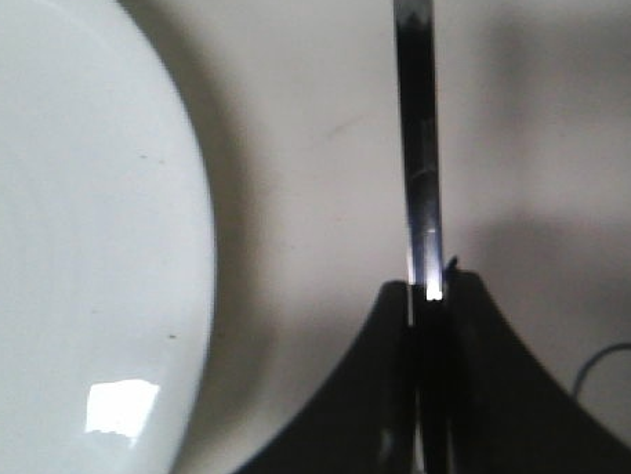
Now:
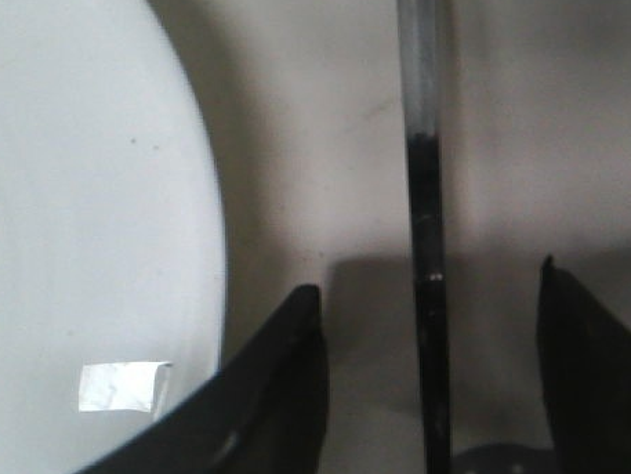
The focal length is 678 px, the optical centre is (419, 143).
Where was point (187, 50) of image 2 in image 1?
[186, 84]
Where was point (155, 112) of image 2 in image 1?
[160, 135]
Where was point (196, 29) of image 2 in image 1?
[194, 67]
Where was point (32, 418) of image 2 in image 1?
[62, 382]
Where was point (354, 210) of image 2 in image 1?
[320, 211]
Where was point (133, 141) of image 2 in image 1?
[143, 158]
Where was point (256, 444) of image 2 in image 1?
on the gripper
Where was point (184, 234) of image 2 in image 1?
[183, 231]
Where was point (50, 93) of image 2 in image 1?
[77, 120]
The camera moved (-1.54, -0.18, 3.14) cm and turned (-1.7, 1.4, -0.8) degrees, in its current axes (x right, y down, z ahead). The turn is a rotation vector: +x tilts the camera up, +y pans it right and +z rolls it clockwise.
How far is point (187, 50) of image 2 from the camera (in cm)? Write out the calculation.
In image 1: (186, 84)
Lens distortion: small
With the camera's turn undone = (186, 84) rotated by (1.7, -1.4, 0.8) degrees = (168, 60)
Shift in x = 168 − 187 = -19 px
Pixels from centre = 168 − 419 = -251 px
Depth = (focal length × move right − pixels from centre × move ahead) ÷ shift = (678 × (-1.54) − (-251) × 3.14) ÷ (-19) = (-1044.12 − (-788.14)) ÷ (-19) = -255.98 ÷ (-19) = 13.5 cm
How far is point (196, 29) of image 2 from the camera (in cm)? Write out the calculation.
In image 1: (194, 67)
Lens distortion: small
With the camera's turn undone = (194, 67) rotated by (1.7, -1.4, 0.8) degrees = (176, 43)
Shift in x = 176 − 196 = -20 px
Pixels from centre = 176 − 419 = -243 px
Depth = (focal length × move right − pixels from centre × move ahead) ÷ shift = (678 × (-1.54) − (-243) × 3.14) ÷ (-20) = (-1044.12 − (-763.02)) ÷ (-20) = -281.1 ÷ (-20) = 14.1 cm
